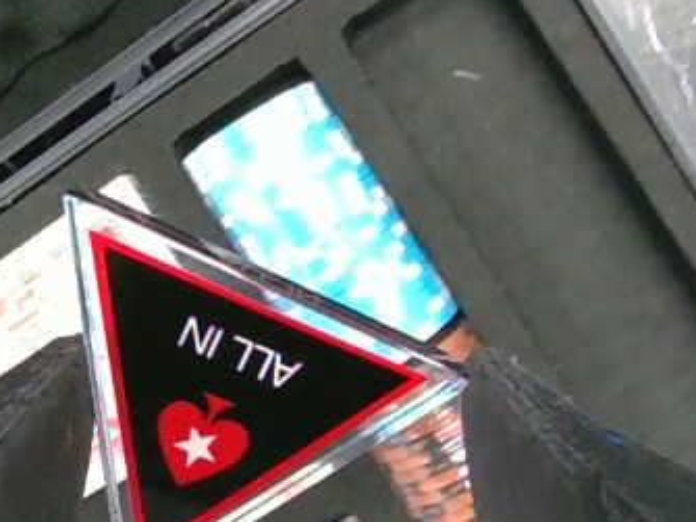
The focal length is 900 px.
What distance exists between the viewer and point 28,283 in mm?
228

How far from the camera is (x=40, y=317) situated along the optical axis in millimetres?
228

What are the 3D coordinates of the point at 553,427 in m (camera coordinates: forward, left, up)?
(0.105, -0.024, -0.019)

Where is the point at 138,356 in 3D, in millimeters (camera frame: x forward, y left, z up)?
(140, 33, -15)

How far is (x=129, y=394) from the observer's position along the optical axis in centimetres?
14.1

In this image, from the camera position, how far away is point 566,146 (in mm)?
241

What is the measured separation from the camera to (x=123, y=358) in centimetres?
14.0

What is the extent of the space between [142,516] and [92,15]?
5.37 inches

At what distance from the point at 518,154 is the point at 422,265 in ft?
0.147

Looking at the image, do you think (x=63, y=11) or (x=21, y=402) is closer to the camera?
(x=21, y=402)

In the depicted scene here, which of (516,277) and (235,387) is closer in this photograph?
(235,387)

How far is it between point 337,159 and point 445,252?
36mm

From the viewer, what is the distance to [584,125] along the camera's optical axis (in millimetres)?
239

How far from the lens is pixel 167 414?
0.463ft

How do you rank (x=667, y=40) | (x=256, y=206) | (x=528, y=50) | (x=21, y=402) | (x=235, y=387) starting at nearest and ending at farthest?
(x=21, y=402) → (x=235, y=387) → (x=256, y=206) → (x=528, y=50) → (x=667, y=40)

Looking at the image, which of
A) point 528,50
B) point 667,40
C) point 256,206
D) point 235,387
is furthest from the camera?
point 667,40

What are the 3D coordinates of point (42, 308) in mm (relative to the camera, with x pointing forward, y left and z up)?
(227, 79, -12)

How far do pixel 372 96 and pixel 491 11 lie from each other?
0.043 meters

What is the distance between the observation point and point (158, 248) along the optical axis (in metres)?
0.136

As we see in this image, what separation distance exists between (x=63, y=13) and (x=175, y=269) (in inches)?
4.69

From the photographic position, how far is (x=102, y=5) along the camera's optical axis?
22.7 cm

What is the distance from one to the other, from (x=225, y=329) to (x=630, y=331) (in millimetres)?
145

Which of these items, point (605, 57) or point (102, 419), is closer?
point (102, 419)
